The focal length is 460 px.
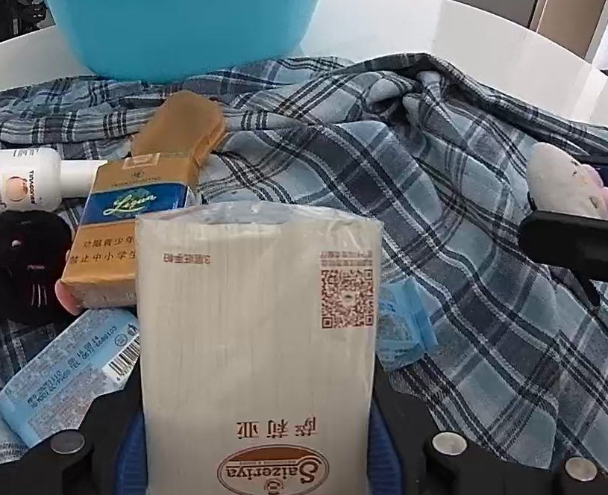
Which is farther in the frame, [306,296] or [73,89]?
[73,89]

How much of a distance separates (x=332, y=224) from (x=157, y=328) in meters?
0.042

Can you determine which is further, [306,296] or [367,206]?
[367,206]

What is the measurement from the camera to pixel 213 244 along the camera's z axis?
92 mm

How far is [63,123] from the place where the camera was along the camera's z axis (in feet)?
0.935

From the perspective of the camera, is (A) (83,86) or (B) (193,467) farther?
(A) (83,86)

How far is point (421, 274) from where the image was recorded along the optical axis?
0.245 m

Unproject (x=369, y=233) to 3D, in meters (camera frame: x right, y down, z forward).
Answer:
(0.014, -0.003, 0.097)

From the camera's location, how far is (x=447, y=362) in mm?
213

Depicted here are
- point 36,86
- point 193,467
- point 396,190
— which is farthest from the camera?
point 36,86

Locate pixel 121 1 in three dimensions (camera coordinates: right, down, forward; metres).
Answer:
(-0.112, -0.156, 0.243)

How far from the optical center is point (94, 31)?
0.899ft

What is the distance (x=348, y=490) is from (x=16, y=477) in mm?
69

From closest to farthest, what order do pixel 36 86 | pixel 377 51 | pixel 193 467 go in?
pixel 193 467 < pixel 36 86 < pixel 377 51

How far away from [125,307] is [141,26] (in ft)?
0.622

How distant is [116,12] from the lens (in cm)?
25.2

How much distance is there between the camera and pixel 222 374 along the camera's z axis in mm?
88

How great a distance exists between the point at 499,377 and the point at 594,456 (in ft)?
0.237

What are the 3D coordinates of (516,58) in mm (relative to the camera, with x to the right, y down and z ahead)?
(240, -205, 438)

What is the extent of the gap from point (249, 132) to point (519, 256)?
0.173 meters

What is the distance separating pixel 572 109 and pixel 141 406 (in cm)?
46.0

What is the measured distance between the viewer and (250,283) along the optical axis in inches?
3.60

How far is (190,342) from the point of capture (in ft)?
0.291
